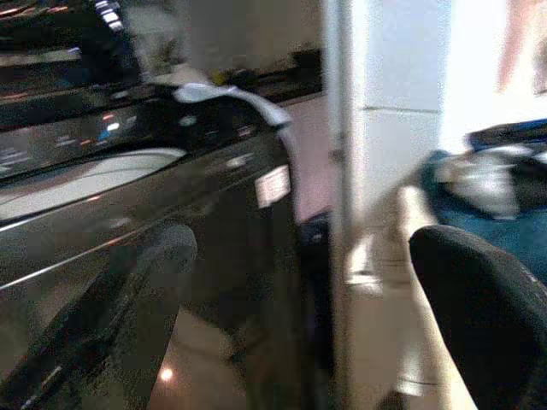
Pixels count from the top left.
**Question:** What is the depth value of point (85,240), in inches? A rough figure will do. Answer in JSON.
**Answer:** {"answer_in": 14}

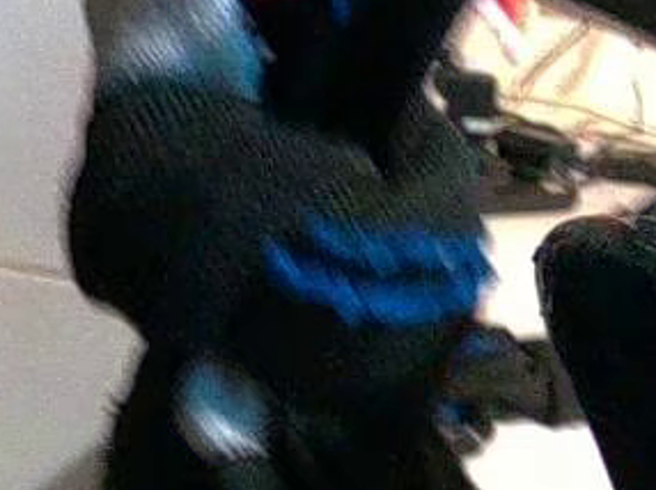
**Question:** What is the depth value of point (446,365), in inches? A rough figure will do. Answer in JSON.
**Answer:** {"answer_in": 4}

